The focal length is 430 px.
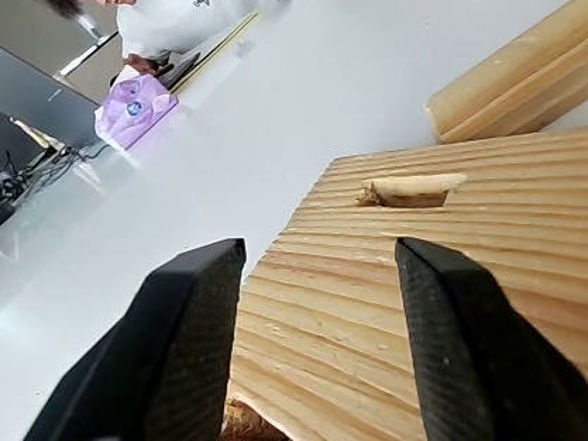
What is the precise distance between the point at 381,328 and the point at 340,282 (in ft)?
0.076

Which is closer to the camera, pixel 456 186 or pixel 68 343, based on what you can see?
pixel 456 186

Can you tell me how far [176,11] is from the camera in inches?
43.99

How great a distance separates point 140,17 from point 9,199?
58.9 cm

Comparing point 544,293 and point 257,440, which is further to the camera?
point 257,440

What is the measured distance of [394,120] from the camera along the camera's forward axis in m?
0.227

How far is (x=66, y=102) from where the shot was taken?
2.634 feet

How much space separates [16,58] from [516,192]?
0.831 m

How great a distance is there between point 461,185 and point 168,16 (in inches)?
46.95

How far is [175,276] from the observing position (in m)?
0.077

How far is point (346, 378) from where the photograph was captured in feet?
0.339

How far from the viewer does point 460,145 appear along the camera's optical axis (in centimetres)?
14.0

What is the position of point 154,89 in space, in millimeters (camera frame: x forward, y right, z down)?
(675, -217, -205)

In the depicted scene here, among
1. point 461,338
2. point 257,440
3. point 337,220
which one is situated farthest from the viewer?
point 337,220

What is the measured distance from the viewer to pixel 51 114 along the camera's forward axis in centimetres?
88.2

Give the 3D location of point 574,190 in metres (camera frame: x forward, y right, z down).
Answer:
(0.101, 0.068, -0.007)

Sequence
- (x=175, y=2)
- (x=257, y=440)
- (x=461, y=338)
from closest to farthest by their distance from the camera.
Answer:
(x=461, y=338) < (x=257, y=440) < (x=175, y=2)

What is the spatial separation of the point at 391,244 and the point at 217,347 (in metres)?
0.063

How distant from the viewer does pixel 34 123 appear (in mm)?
953

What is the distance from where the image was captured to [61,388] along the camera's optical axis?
0.204 ft

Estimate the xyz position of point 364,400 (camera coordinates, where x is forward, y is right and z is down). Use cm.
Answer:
(9.6, 1.6, 4.1)

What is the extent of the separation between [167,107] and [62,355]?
0.492 meters
